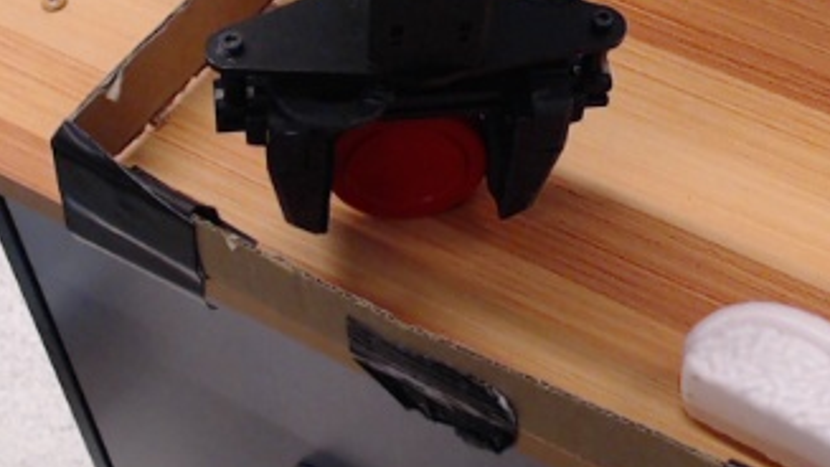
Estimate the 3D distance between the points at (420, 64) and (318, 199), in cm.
5.5
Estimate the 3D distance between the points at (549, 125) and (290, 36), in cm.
6.9
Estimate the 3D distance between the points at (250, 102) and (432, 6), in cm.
6.0
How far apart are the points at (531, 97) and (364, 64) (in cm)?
4.7
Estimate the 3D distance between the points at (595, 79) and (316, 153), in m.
0.074
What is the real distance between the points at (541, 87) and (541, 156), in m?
0.023
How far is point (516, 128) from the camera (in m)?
0.395
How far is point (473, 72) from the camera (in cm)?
37.3
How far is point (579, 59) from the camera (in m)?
0.397
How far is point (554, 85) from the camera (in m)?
0.390
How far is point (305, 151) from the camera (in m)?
0.379
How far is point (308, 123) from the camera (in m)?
0.377
